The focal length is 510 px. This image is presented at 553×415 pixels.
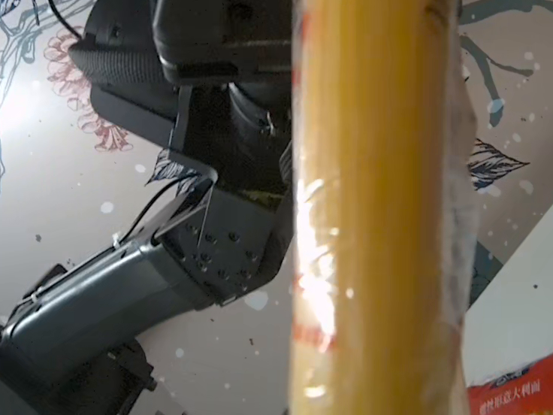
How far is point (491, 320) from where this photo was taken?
2.202 feet

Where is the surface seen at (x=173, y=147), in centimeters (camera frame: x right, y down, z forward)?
(-5.3, -3.1, 28.2)

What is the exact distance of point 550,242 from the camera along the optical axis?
25.76 inches

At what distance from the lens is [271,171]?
28.0cm

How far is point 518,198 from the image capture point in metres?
0.76

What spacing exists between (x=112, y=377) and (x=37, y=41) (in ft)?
1.53

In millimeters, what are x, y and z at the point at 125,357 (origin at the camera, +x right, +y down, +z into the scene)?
(-115, 109, 449)

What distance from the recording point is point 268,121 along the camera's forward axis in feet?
0.80

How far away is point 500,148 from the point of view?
2.443 ft

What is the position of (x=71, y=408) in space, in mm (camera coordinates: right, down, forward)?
(-145, 136, 426)

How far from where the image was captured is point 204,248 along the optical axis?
29.9 cm

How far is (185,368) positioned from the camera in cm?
82.6

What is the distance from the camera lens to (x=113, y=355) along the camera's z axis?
1.465ft
